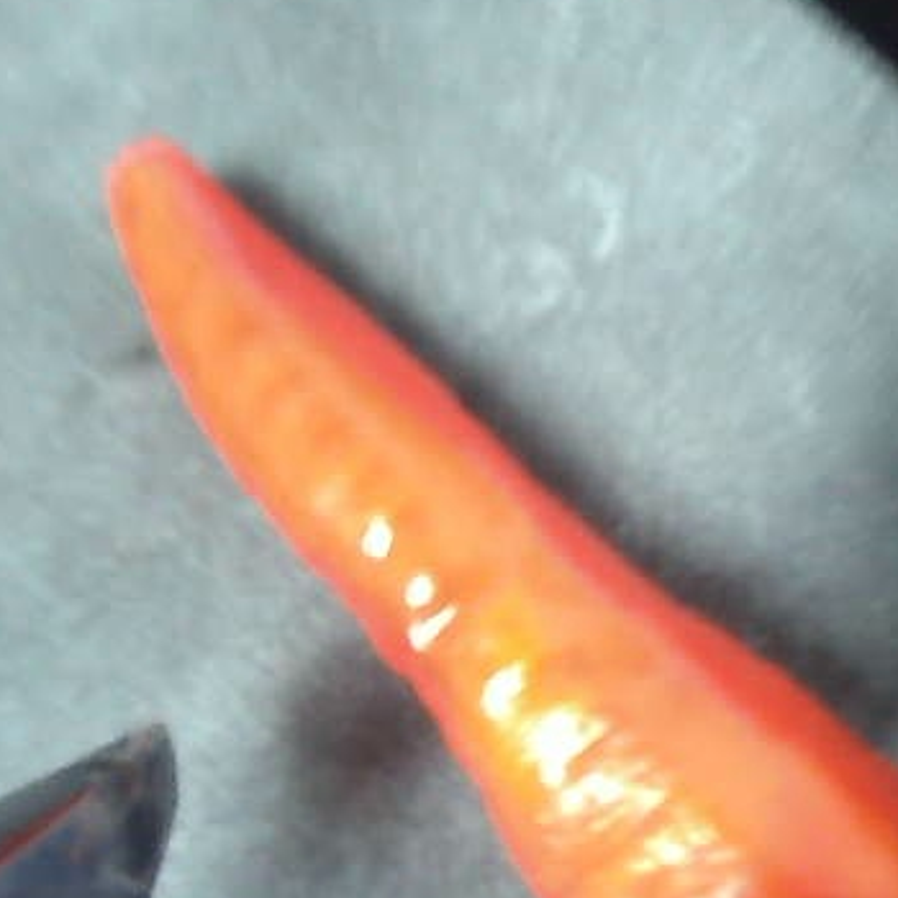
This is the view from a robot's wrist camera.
**distance gripper fingertips→the carrot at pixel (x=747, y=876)? Measure in cm.**
about 2.5 cm

